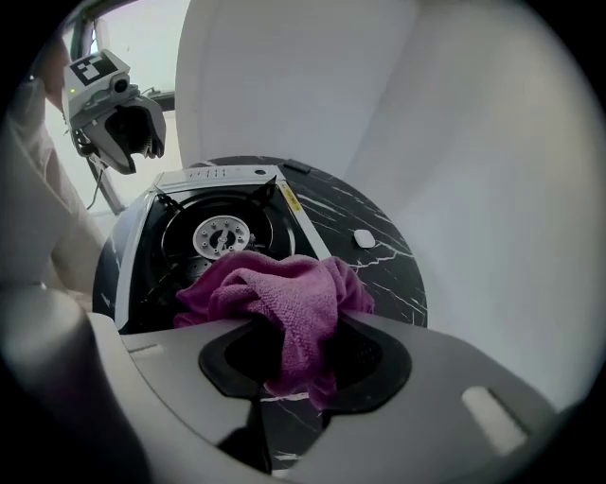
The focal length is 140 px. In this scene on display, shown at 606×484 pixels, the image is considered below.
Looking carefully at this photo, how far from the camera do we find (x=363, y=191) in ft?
2.904

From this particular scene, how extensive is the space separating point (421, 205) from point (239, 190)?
2.368 feet

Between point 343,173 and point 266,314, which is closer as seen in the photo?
point 266,314

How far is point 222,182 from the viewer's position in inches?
8.67

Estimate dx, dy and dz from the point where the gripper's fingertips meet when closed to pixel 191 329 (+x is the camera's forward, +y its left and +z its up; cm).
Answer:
(-5.3, 5.0, 0.7)

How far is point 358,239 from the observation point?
339mm

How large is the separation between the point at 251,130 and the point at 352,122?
605mm

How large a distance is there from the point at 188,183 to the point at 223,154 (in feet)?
2.034

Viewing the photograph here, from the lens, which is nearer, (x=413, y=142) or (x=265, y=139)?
(x=413, y=142)

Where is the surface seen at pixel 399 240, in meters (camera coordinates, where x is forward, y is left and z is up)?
(0.412, -0.306, -0.008)

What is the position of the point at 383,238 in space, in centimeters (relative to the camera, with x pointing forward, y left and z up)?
(39.0, -23.5, -0.2)

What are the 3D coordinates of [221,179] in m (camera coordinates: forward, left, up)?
(0.225, 0.150, 0.106)

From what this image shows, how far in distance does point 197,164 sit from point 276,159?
29.6 cm

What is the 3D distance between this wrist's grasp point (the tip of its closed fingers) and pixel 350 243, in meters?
0.263

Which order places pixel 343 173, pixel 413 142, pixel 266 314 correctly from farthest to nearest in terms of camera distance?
pixel 343 173
pixel 413 142
pixel 266 314

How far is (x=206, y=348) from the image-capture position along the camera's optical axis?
44mm

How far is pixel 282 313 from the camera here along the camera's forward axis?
0.073m

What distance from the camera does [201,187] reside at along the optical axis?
19.9cm

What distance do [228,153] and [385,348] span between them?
0.904 meters

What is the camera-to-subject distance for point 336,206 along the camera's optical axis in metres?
0.423

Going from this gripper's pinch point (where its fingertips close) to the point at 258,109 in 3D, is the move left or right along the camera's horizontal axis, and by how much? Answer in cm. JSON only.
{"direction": "left", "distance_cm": 22.2}

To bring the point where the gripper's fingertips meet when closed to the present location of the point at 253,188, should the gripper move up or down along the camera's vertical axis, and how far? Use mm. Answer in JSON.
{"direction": "up", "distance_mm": 140}

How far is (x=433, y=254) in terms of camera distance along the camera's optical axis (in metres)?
0.495

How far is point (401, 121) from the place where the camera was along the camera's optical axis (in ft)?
1.775

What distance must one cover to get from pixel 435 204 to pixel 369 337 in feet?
2.293

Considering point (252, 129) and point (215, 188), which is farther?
point (252, 129)

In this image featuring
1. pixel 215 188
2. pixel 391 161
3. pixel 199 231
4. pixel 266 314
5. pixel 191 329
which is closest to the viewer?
pixel 191 329
